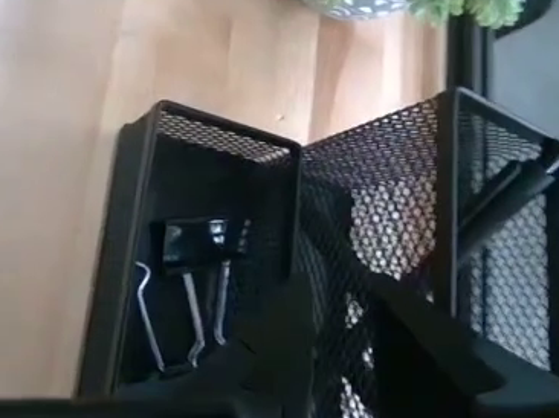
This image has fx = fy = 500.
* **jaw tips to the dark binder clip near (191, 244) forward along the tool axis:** 5.7 centimeters.
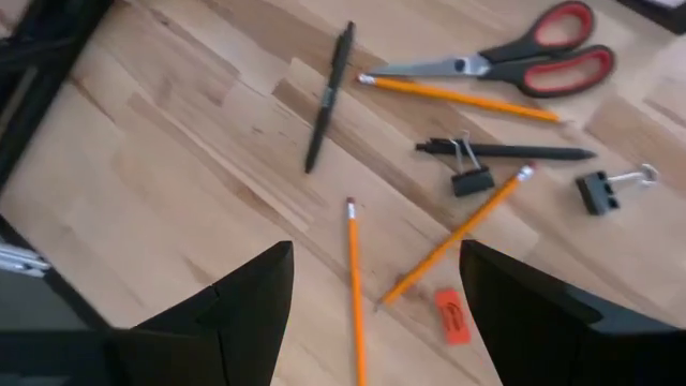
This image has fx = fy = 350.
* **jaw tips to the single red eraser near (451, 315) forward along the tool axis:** 15.1 centimeters.
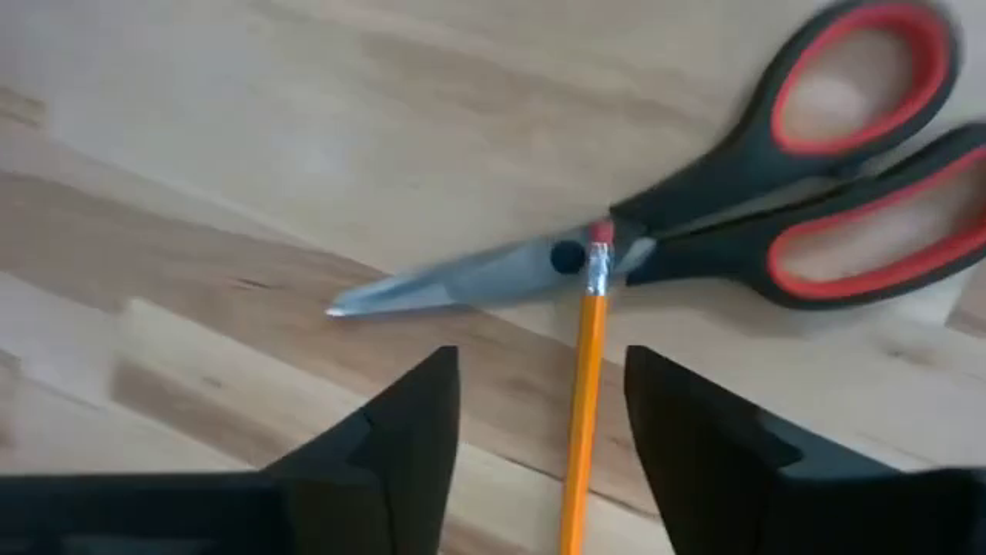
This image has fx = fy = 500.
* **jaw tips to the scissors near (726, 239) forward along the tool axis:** 3.3 centimeters.
